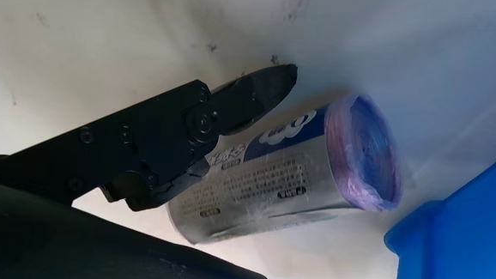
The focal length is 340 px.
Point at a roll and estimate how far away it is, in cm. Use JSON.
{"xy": [294, 178], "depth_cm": 13.2}
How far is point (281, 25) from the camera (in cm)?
15.1
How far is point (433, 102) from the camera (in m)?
0.15
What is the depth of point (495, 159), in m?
0.15
